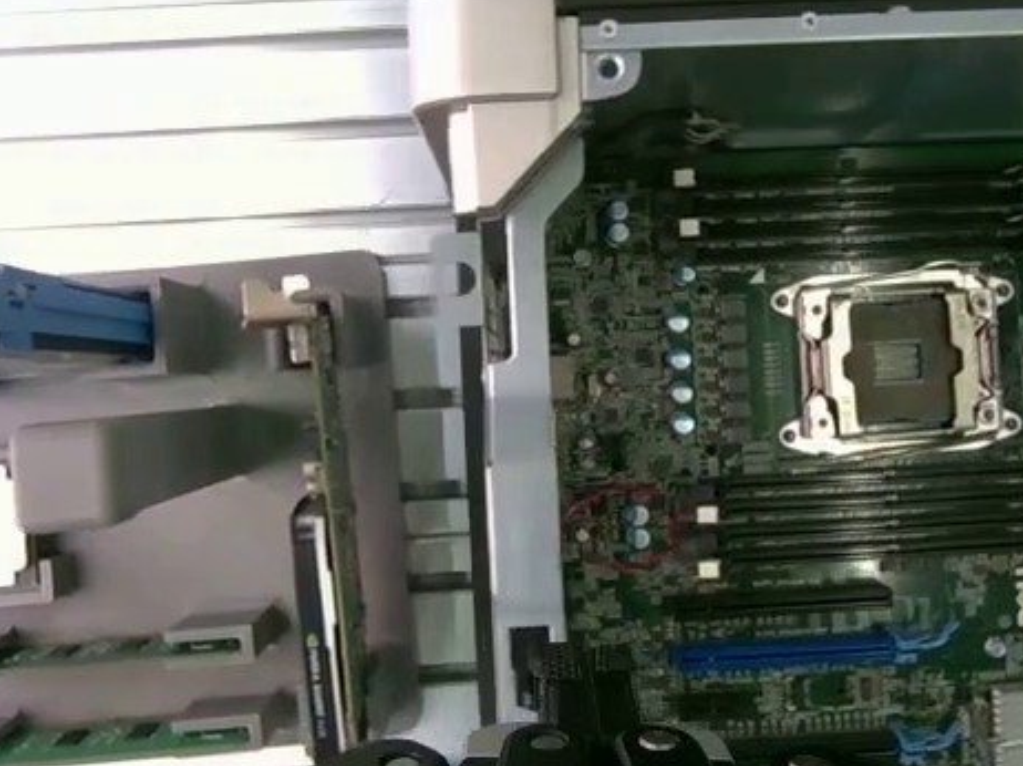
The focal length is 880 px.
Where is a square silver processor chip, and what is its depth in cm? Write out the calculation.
Position in the image: (900, 368)
Edge pixels: (802, 366), (996, 353)
Size in pixels = √((996 − 802)² + (366 − 353)²) = 194 px
Actual size ≈ 8.2 cm
Depth = focal length × actual size ÷ size in pixels = 880 × 8.2 ÷ 194 = 37.2 cm
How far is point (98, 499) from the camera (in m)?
0.233
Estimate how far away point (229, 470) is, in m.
0.353
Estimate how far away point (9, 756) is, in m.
0.347
